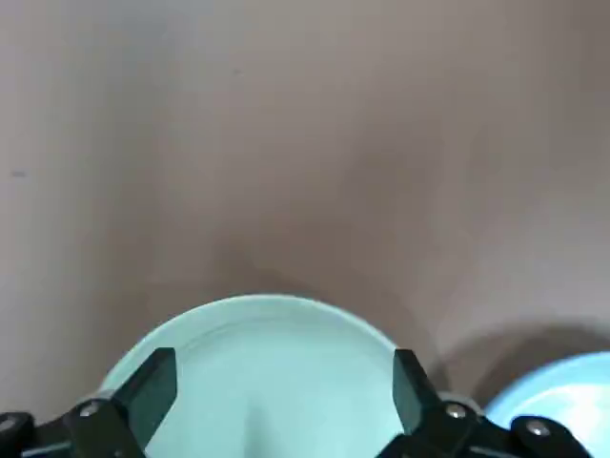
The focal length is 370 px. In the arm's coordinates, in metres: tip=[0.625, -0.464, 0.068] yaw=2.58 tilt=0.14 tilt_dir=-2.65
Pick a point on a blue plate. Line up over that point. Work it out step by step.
Blue plate: at (566, 391)
Going straight down, the gripper lands at: (287, 323)
Gap right in the picture ≈ 0.177 m
Gap up in the picture ≈ -0.050 m
Picture right, in the arm's axes = (cos(yaw), sin(yaw)) = (cos(2.58), sin(2.58)) = (-0.846, 0.533)
Picture up, in the arm's axes = (-sin(yaw), cos(yaw)) = (-0.533, -0.846)
Move = gap right * picture right + gap up * picture up = 0.177 * (-0.846, 0.533) + (-0.050) * (-0.533, -0.846) = (-0.123, 0.137) m
Goal = tip + move = (0.625, -0.464) + (-0.123, 0.137) = (0.502, -0.327) m
Distance to move = sqrt((-0.123)^2 + 0.137^2) = 0.184 m
Lined up already (within 0.02 m)? 0.184 >= 0.02, so no
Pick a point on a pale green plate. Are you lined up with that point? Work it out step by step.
Pale green plate: at (284, 376)
Going straight down, the gripper lands at: (287, 323)
Gap right in the picture ≈ -0.002 m
Gap up in the picture ≈ -0.032 m
Picture right, in the arm's axes = (cos(yaw), sin(yaw)) = (cos(2.58), sin(2.58)) = (-0.846, 0.533)
Picture up, in the arm's axes = (-sin(yaw), cos(yaw)) = (-0.533, -0.846)
Move = gap right * picture right + gap up * picture up = -0.002 * (-0.846, 0.533) + (-0.032) * (-0.533, -0.846) = (0.019, 0.026) m
Goal = tip + move = (0.625, -0.464) + (0.019, 0.026) = (0.644, -0.438) m
Distance to move = sqrt(0.019^2 + 0.026^2) = 0.032 m
Lined up (within 0.02 m)? 0.032 >= 0.02, so no
